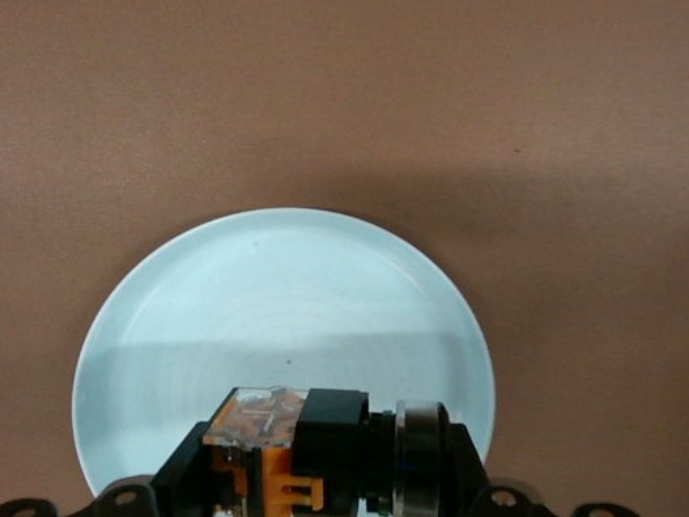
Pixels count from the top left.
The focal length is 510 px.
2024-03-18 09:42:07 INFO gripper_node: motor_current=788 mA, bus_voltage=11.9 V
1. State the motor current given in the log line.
The motor current in the log line is 788 mA.
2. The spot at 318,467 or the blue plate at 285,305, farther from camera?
The blue plate.
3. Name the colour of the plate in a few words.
Pale blue
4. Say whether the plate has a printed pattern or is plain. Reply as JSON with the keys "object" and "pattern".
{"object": "plate", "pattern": "plain"}
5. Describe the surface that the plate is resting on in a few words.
A plain brown tabletop
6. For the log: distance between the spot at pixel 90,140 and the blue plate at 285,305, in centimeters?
10.9 centimetres
